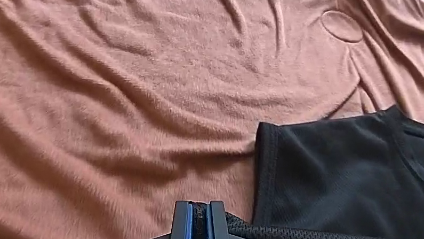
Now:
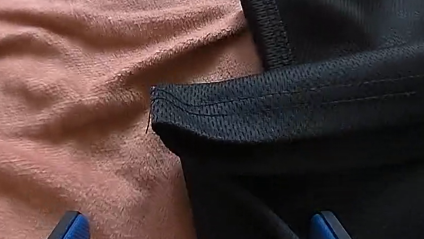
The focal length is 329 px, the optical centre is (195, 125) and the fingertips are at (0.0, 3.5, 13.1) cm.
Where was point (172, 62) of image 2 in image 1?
[203, 156]
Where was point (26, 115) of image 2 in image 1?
[90, 144]
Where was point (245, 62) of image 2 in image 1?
[245, 174]
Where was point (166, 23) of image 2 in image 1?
[206, 129]
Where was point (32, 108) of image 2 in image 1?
[97, 142]
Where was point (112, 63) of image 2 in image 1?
[163, 139]
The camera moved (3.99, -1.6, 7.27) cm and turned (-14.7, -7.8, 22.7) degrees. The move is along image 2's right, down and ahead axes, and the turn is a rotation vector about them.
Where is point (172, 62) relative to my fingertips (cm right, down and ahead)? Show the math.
Match in image 1: (203, 156)
Lens distortion: small
Without the rotation = (203, 156) rotated by (14.7, 7.8, -22.7) degrees = (242, 58)
Shift in x = 242 - 172 = 70 px
Pixels from centre = 242 - 195 = 47 px
Depth = (focal length · move right - pixels from centre · move ahead) / shift = (329 · 3.99 - 47 · 7.27) / 70 = (1312.71 - 341.69) / 70 = 971.02 / 70 = 13.9 cm
Right of the camera = (x - centre x) · depth / focal length = (172 - 195) · 13.9 / 329 = -1.0 cm
Down from the camera = (y - centre y) · depth / focal length = (62 - 125) · 13.9 / 329 = -2.7 cm
Offset = (right, down, depth) - fingertips = (-1.0, -2.7, 13.9) - (0.0, 3.5, 13.1) = (-1.0, -6.2, 0.8) cm
Would closing now pinch that exact spot? no
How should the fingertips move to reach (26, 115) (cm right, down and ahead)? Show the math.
Match in image 1: (90, 144)
Lens distortion: too large to triangulate
Estimated depth ≈ 14.3 cm
Right of the camera ≈ -8.1 cm
Down from the camera ≈ -0.5 cm
Offset = (right, down, depth) - fingertips = (-8.1, -0.5, 14.3) - (0.0, 3.5, 13.1) = (-8.1, -4.0, 1.2) cm
Would closing now pinch that exact spot? no
